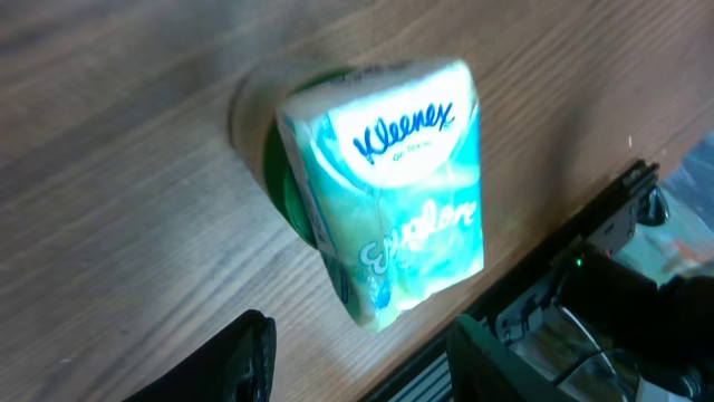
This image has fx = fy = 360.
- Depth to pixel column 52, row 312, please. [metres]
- 0.170 m
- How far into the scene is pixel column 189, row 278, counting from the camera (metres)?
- 0.197 m
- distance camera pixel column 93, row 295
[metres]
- 0.176 m
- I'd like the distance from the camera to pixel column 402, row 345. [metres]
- 0.320 m
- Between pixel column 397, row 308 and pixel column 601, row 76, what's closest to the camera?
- pixel column 397, row 308
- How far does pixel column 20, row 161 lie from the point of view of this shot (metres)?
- 0.142 m
